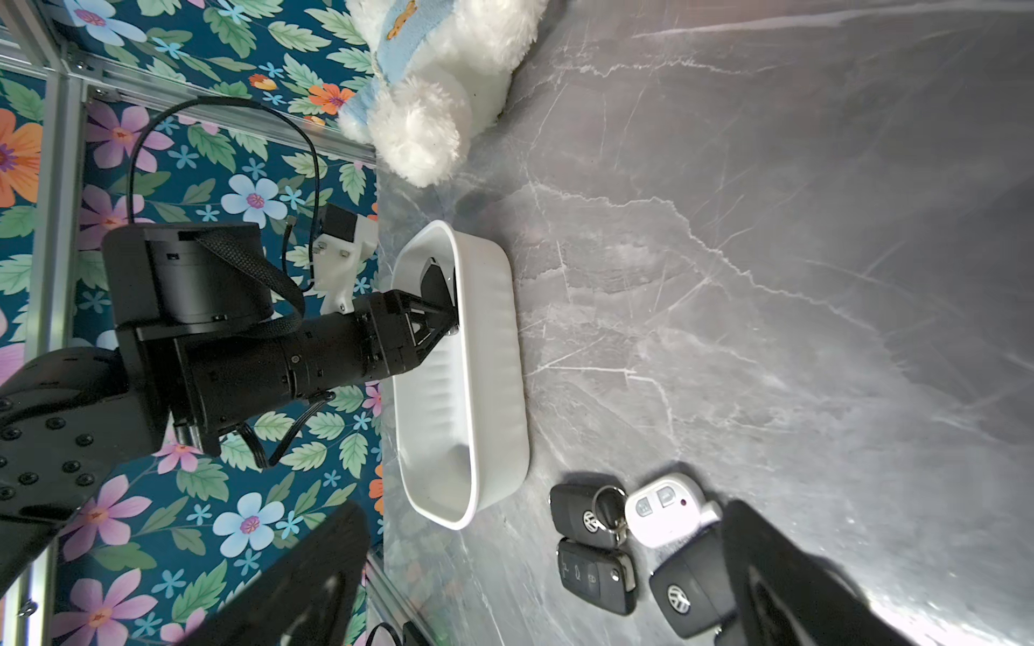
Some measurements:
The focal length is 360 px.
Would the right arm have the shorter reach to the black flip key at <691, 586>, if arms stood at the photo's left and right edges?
yes

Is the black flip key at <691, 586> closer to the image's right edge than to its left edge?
yes

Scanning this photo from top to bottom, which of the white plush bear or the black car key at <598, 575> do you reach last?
the black car key

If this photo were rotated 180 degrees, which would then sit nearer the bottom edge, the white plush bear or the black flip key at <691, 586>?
the white plush bear

